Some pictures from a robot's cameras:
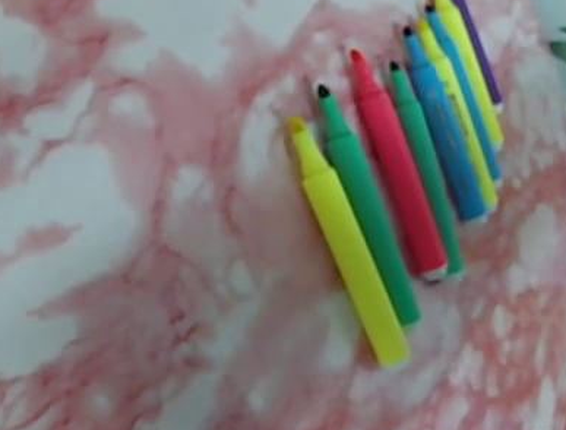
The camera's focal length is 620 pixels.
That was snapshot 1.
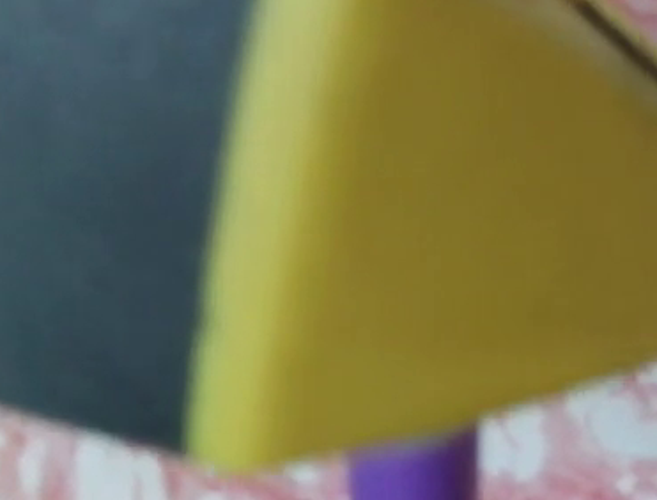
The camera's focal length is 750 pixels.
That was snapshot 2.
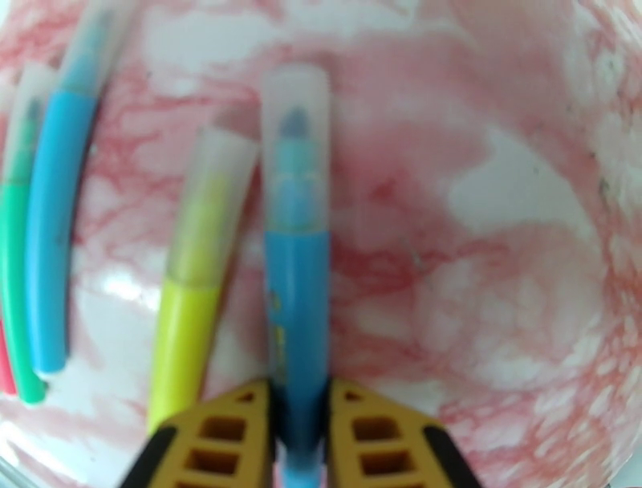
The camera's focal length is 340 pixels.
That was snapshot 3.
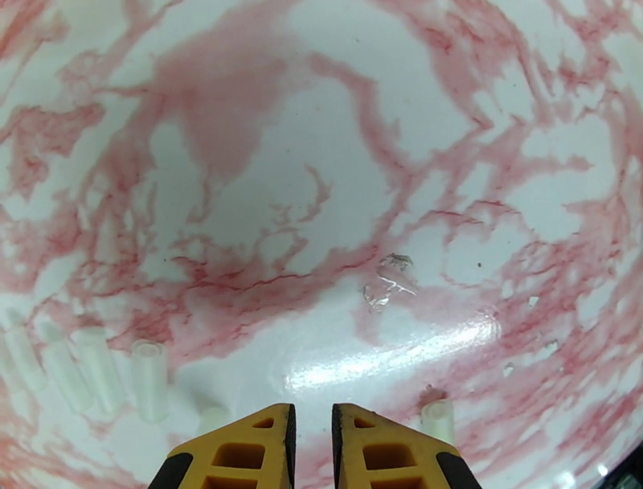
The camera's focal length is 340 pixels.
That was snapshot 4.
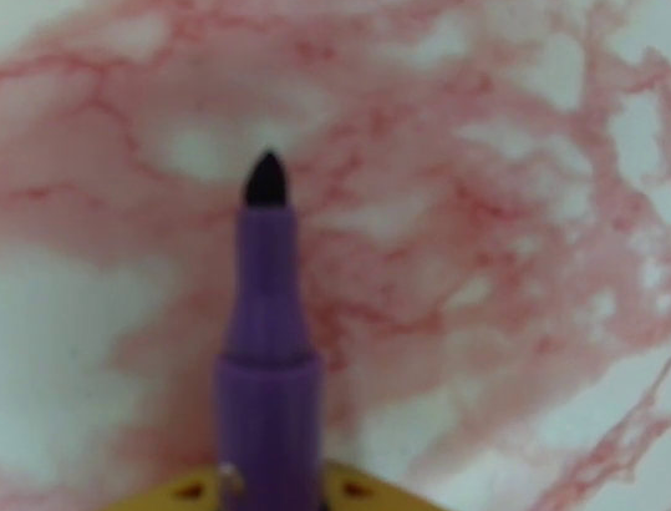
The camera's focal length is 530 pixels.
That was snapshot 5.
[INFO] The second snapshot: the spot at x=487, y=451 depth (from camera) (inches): 12
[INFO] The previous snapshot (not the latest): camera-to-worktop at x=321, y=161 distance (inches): 5
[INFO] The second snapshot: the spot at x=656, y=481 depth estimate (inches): 10
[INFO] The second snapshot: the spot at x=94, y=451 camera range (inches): 16
